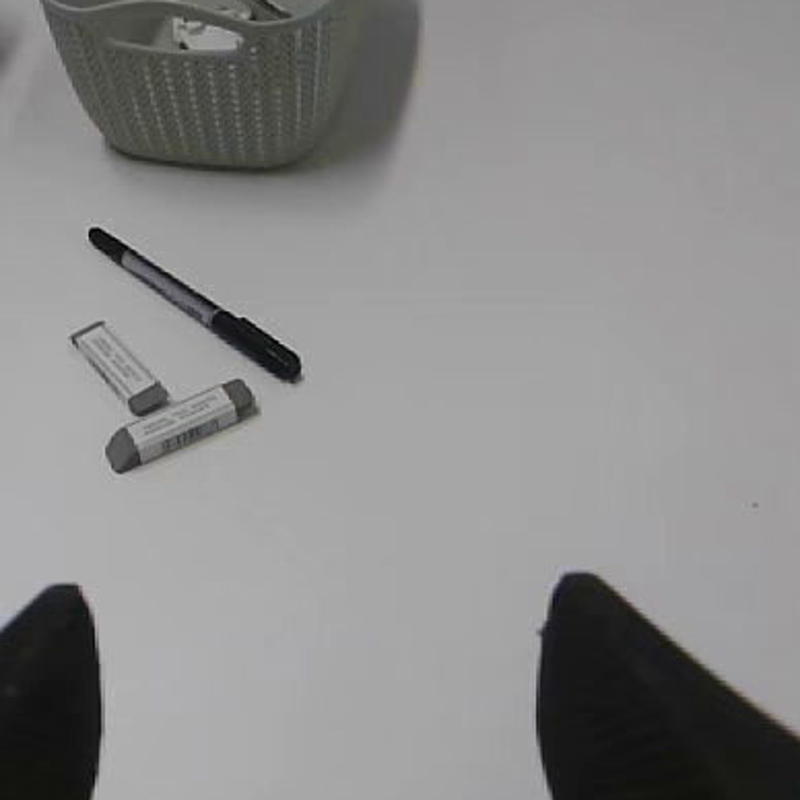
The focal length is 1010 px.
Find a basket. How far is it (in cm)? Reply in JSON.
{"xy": [223, 93], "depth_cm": 48.5}
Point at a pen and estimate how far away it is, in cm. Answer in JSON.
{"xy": [196, 302], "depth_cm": 46.3}
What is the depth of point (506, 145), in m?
0.54
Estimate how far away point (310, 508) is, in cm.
40.4
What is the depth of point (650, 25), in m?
0.60
